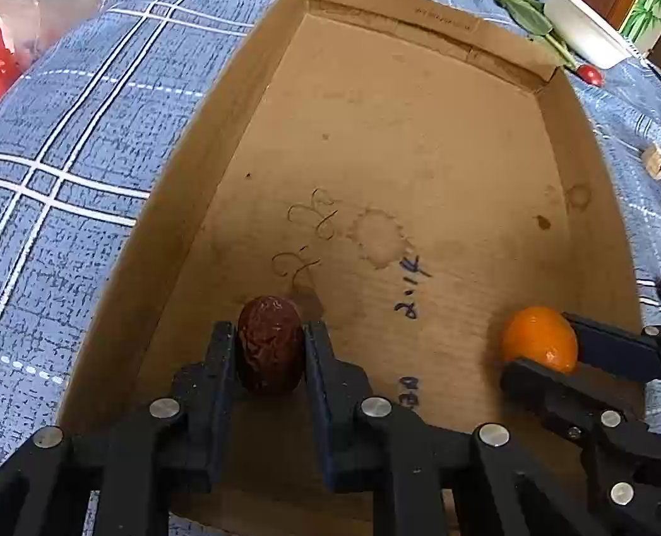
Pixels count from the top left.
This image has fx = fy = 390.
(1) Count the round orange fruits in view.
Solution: There is one round orange fruit in view.
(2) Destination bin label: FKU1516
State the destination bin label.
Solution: The destination bin label is FKU1516.
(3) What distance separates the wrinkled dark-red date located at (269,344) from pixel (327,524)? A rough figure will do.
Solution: roughly 7 cm
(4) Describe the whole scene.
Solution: Two black grippers reach into a shallow cardboard box, one holding a wrinkled dark-red date and the other holding a small orange fruit. The box has some handwriting and stains on its base, and it sits on a blue cloth with white lines. A white dish and some green and red items are partly visible around the box.
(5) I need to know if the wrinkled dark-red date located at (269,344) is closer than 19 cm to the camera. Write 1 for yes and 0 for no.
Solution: 1
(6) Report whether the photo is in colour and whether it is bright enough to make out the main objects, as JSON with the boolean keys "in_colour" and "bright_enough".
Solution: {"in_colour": true, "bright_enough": true}
